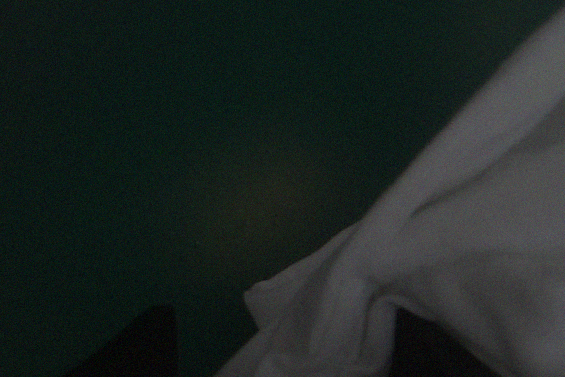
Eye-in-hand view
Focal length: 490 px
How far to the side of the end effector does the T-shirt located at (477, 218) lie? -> right 43 mm
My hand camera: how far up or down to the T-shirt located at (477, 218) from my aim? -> up 34 mm
